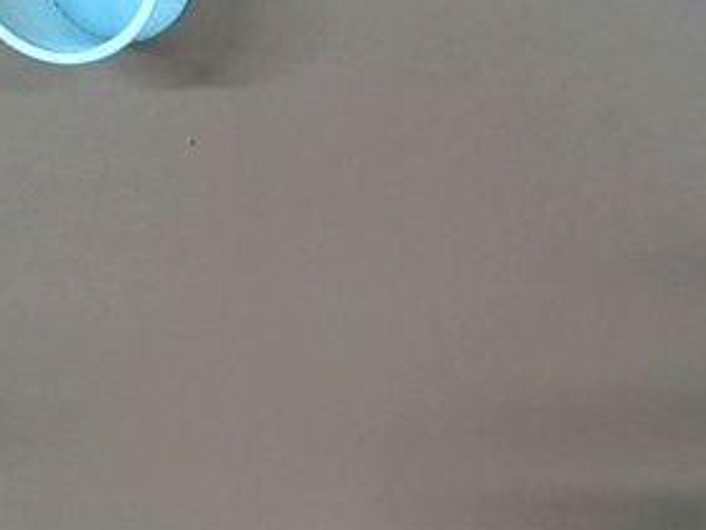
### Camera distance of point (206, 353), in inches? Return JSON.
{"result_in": 23}

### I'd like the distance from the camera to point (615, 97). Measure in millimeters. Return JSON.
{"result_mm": 540}

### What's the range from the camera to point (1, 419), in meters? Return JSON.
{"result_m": 0.60}

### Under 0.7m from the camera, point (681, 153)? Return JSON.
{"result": true}

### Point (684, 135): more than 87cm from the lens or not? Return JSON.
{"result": false}

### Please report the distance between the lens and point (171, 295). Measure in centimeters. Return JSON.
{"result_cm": 58}

